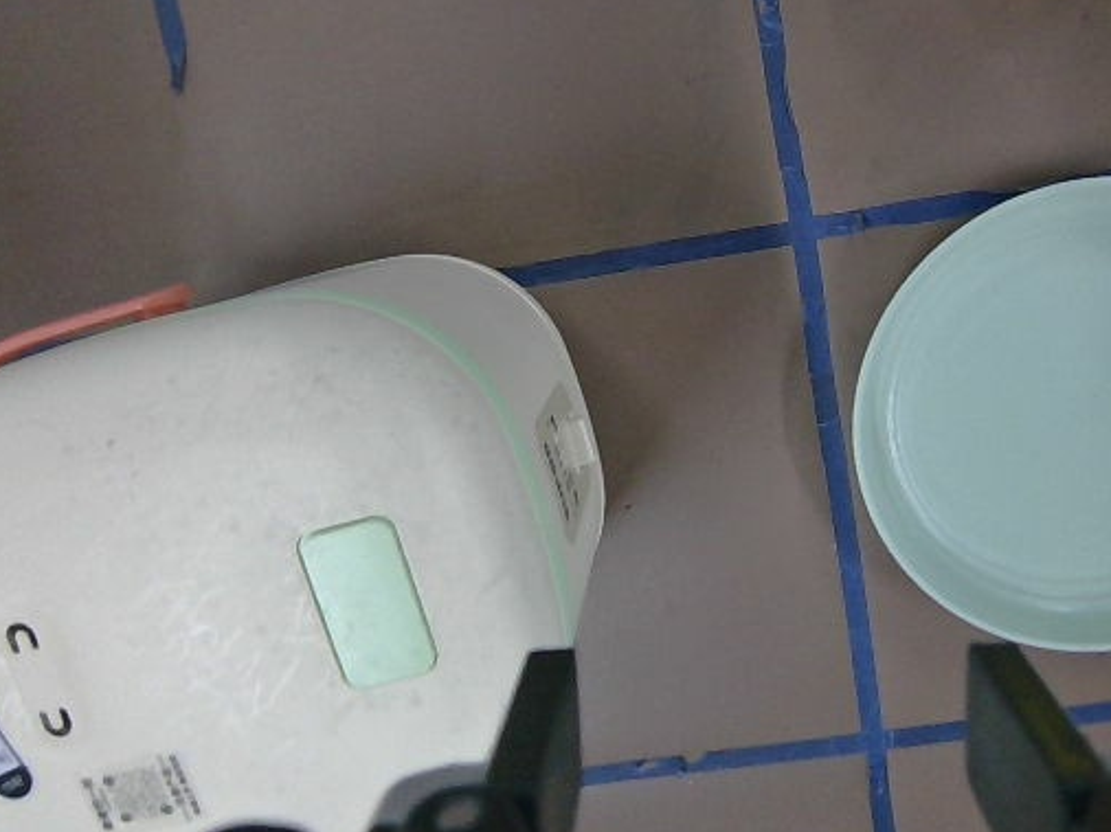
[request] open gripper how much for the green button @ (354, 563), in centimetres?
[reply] 2.6 cm
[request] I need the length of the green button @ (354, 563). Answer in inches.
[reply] 1.8 in
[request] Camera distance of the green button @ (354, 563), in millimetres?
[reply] 262 mm
